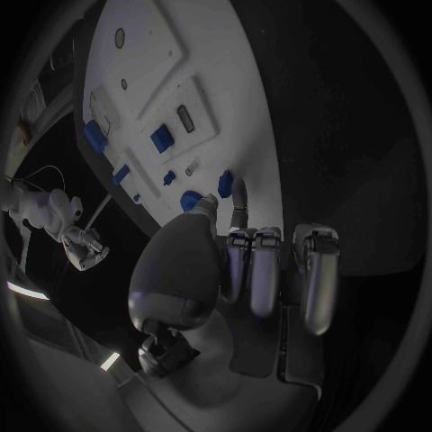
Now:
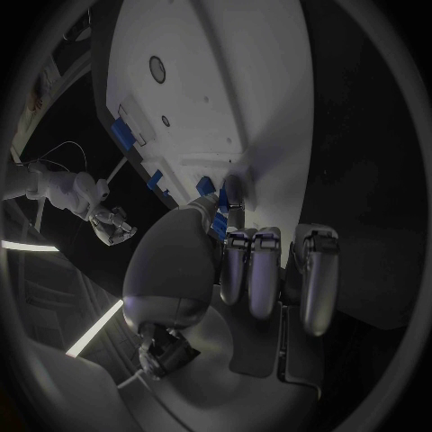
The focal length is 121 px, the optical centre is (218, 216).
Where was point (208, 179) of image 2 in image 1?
[162, 125]
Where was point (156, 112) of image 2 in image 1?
[117, 81]
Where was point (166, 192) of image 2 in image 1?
[137, 198]
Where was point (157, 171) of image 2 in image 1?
[124, 166]
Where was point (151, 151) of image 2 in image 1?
[119, 148]
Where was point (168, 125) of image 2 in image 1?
[126, 87]
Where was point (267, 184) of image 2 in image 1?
[219, 86]
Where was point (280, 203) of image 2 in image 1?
[240, 103]
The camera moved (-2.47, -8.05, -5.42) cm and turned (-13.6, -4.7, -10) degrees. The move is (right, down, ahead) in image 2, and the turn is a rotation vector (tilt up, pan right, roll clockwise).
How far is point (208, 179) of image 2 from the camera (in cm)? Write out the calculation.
Same point in image 1: (162, 125)
Lens distortion: too large to triangulate
Depth ≈ 15.0 cm
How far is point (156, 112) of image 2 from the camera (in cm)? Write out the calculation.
Same point in image 1: (117, 81)
Lens distortion: too large to triangulate
Depth ≈ 11.1 cm
